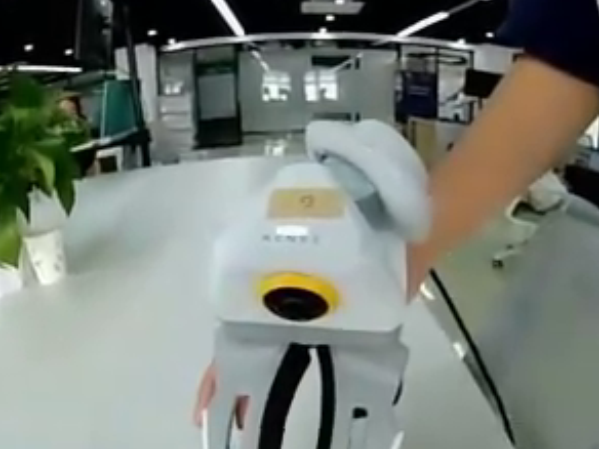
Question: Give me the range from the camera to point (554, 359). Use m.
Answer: Approximately 0.288 meters.

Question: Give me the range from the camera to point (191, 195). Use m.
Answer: Approximately 1.096 meters.

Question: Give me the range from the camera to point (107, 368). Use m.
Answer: Approximately 0.370 meters.

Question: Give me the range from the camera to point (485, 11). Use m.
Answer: Approximately 4.810 meters.

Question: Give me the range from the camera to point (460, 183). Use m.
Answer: Approximately 0.257 meters.

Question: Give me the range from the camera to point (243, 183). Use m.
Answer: Approximately 1.194 meters.

